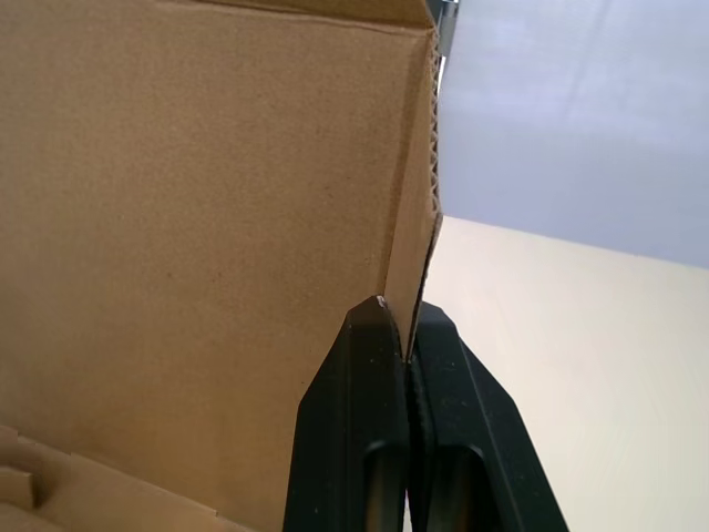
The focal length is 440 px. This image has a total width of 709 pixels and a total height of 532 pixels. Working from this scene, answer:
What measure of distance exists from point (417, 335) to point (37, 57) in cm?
13.8

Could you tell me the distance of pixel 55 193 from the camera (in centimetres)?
13.8

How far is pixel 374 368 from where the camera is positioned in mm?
66

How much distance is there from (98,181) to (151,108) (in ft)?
0.10

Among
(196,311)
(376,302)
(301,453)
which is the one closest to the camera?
(301,453)

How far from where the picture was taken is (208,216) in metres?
0.12

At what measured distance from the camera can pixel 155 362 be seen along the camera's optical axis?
0.494 feet

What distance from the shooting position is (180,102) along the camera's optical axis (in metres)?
0.12

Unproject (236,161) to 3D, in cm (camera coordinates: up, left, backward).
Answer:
(2.8, 3.1, -11.4)

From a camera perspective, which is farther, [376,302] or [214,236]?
[214,236]

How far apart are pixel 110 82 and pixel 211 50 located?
34mm

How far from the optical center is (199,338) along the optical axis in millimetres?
139

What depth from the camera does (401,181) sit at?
10.5cm

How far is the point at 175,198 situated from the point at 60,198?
4.6cm

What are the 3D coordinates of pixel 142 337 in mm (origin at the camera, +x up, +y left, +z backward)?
(-24, 72, -148)

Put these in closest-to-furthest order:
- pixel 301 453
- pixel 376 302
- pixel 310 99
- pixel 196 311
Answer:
1. pixel 301 453
2. pixel 376 302
3. pixel 310 99
4. pixel 196 311

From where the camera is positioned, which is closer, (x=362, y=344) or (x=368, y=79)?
(x=362, y=344)

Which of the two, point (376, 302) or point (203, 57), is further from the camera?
point (203, 57)

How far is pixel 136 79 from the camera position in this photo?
0.12 meters

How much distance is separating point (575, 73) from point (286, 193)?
59.2cm

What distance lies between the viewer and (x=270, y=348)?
0.426 ft

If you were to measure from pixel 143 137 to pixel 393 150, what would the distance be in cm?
7.1

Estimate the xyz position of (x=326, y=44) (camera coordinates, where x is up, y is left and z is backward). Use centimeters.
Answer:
(5.2, 0.7, -10.2)
